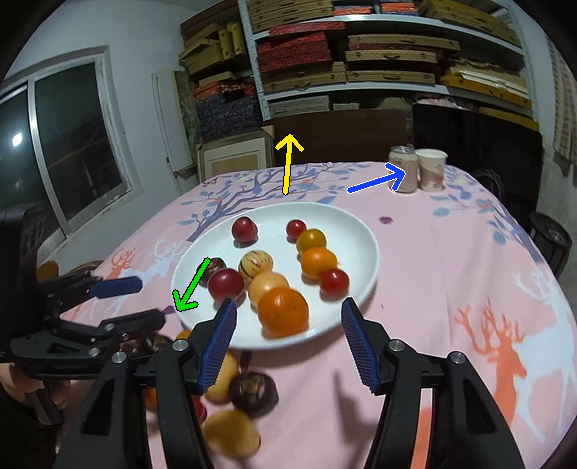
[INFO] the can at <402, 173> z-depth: 39.4 centimeters
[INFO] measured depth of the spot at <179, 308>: 20.7 centimeters
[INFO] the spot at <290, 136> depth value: 128.2 centimeters
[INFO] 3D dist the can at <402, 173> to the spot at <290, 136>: 106.4 centimeters
